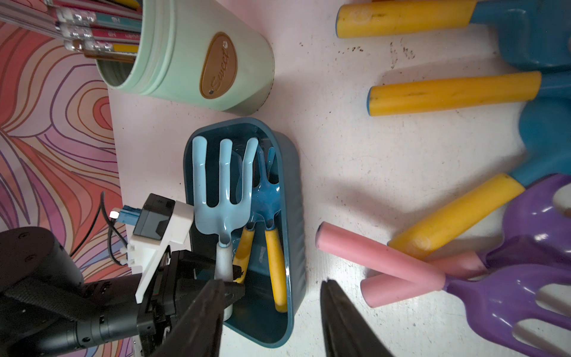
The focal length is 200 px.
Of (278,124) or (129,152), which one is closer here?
(278,124)

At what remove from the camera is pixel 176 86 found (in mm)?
181

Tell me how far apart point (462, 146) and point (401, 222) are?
80 millimetres

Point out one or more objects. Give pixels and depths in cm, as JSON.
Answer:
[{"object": "pale blue rake", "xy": [224, 186], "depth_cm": 24.0}]

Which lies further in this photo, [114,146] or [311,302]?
[114,146]

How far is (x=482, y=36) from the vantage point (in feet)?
0.512

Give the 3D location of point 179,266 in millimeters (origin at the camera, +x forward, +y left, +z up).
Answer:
(244, 119, -100)

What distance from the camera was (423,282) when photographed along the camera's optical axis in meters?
0.171

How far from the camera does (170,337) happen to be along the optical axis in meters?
0.063

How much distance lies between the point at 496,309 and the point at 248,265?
27.0cm

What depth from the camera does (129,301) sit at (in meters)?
0.205

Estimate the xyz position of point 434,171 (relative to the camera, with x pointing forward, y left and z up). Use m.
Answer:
(0.181, -0.143, 0.006)

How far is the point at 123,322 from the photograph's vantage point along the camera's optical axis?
199 millimetres

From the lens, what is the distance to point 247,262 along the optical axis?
297 millimetres

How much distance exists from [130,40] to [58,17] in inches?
1.73

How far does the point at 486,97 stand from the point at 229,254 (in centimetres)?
26.9

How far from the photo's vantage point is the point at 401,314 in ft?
0.686

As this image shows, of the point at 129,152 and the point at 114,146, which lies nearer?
the point at 129,152
